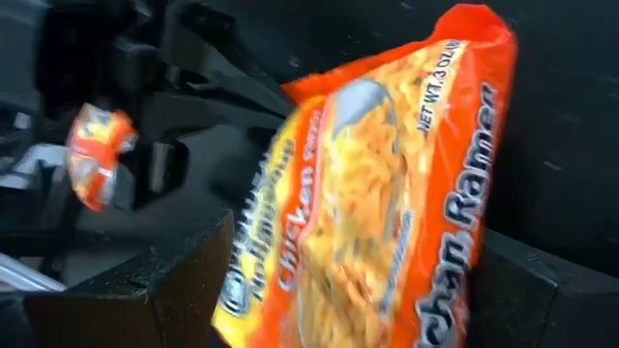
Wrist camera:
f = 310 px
Operator: What's the depth to the packet at column 376, row 202 in m? Reply in plain English.
Robot: Along the camera's viewing axis, the packet at column 376, row 202 is 0.095 metres out.
Operator: Of the spot at pixel column 18, row 82 and the spot at pixel column 28, row 240, is the latter farther from the camera?
Robot: Yes.
Operator: Am I right that the spot at pixel column 481, row 108 is closer to the camera than the spot at pixel column 199, row 193, or not?
Robot: Yes.
Operator: What's the range from the camera to the spot at pixel column 149, row 238 in m? Reply in plain English.
Robot: From where the picture was taken, the spot at pixel column 149, row 238 is about 0.296 metres away.
